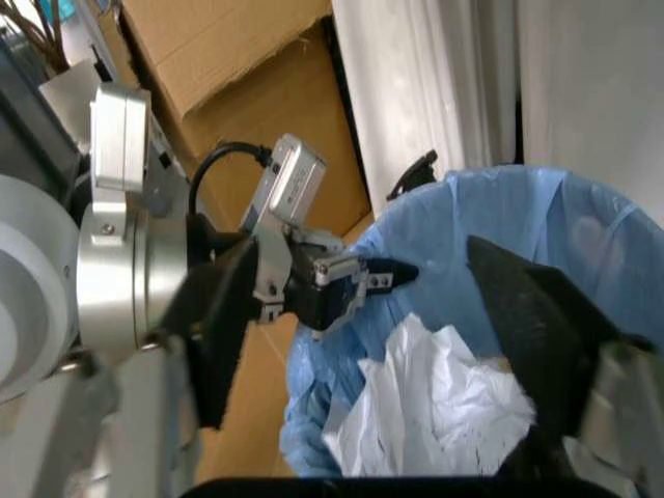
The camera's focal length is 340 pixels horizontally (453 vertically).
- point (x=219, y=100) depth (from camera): 644 millimeters
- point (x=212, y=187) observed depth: 701 millimeters
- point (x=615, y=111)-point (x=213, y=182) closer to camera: point (x=615, y=111)
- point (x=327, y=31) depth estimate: 717 millimeters
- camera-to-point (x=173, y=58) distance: 555 millimeters
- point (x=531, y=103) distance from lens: 428 millimeters
